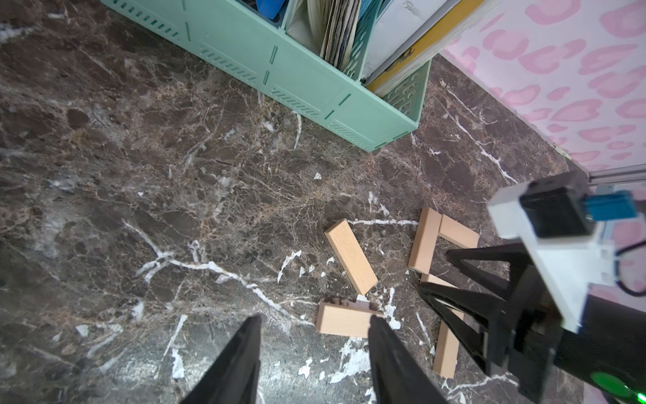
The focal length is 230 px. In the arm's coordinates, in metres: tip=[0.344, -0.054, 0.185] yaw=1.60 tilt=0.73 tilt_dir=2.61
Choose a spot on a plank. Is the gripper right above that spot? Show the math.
Plank: at (339, 234)
Going straight down, the gripper lands at: (249, 271)
Gap right in the image ≈ 0.104 m
Gap up in the image ≈ 0.036 m
Image right, in the arm's axes = (cos(yaw), sin(yaw)) = (cos(1.60), sin(1.60)) = (-0.029, 1.000)
Image up, in the arm's axes = (-sin(yaw), cos(yaw)) = (-1.000, -0.029)
Move = gap right × image right + gap up × image up = 0.104 × (-0.029, 1.000) + 0.036 × (-1.000, -0.029) = (-0.039, 0.103) m
Goal = tip + move = (0.344, -0.054) + (-0.039, 0.103) = (0.305, 0.049) m
Distance to move = √((-0.039)² + 0.103²) = 0.110 m
Lined up (within 0.02 m)? 0.110 ≥ 0.02, so no
